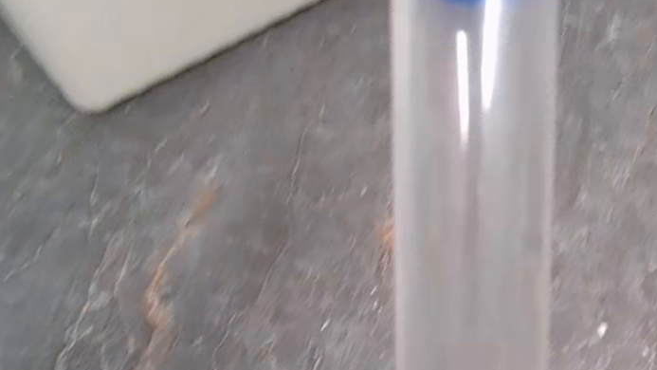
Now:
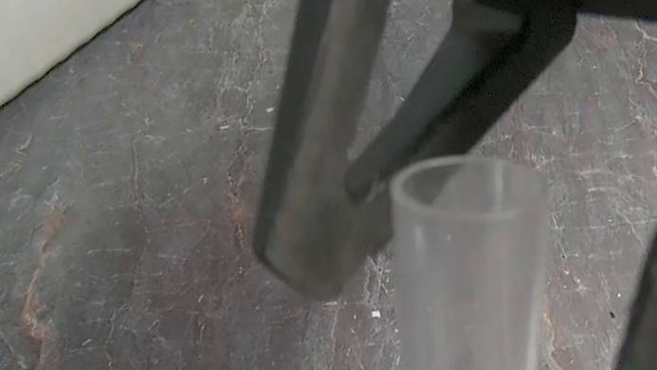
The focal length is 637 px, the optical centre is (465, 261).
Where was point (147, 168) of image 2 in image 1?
[309, 162]
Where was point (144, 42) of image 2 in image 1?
[341, 27]
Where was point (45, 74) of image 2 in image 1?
[238, 42]
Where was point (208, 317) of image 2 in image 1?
[327, 351]
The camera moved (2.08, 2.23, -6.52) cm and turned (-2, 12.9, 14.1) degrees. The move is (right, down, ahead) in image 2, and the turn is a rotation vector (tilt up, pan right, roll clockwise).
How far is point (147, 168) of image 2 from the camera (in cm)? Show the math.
In image 1: (309, 162)
Lens distortion: small, but non-square pixels can throw off triangulation
Depth ≈ 37.9 cm
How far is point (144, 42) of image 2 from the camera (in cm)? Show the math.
In image 1: (341, 27)
Lens distortion: small, but non-square pixels can throw off triangulation
Depth ≈ 43.6 cm
